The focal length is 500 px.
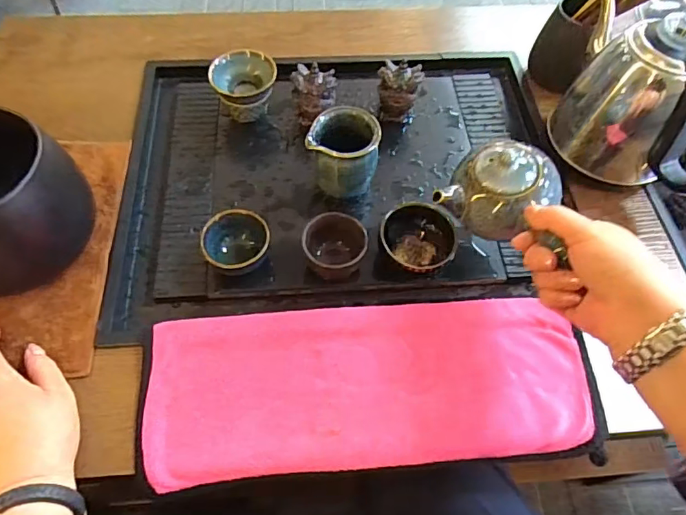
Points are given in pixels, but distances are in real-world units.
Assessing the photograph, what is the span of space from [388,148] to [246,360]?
298 mm

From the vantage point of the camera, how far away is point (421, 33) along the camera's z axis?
2.272ft

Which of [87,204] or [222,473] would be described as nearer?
[222,473]

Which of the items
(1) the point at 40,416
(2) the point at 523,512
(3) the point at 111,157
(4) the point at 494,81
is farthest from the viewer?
(4) the point at 494,81

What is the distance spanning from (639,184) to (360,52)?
381 millimetres

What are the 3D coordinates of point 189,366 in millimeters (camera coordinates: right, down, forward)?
(-131, 93, 424)

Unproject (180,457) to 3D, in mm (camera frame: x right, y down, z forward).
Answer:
(-127, 156, 388)

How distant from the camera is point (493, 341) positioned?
44.7cm

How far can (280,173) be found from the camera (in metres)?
0.560

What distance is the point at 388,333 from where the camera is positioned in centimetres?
44.3

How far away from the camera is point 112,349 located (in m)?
0.438

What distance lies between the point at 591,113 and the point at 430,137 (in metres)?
0.173

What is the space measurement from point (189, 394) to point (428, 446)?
202 mm

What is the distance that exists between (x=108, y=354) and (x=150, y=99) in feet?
1.090

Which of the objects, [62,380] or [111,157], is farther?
[111,157]

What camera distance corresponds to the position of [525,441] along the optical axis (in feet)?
1.334

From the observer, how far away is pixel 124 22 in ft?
2.223

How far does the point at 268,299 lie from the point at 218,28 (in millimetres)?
416

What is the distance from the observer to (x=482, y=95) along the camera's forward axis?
62.9cm

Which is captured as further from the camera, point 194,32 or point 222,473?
point 194,32

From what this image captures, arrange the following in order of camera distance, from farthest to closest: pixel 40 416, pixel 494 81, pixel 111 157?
pixel 494 81
pixel 111 157
pixel 40 416

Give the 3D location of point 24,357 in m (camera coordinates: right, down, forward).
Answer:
(-0.267, 0.084, 0.416)

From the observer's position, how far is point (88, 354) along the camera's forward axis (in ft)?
1.421
